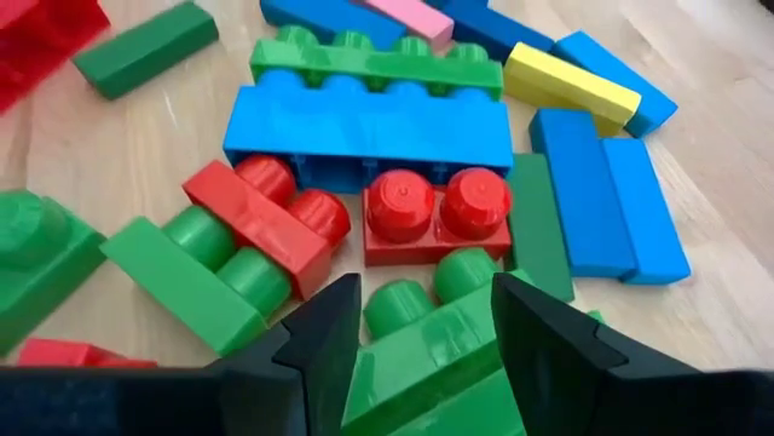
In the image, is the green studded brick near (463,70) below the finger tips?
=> No.
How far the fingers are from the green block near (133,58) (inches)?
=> 8.2 inches.
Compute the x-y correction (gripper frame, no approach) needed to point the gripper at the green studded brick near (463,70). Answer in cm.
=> Right: 2.6 centimetres and up: 5.7 centimetres.
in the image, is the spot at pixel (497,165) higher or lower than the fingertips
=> Higher.
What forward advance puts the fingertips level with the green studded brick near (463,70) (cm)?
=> 11.5 centimetres.
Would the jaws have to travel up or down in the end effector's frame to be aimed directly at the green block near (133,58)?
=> Up.
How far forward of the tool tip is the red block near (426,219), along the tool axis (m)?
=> 0.051 metres.
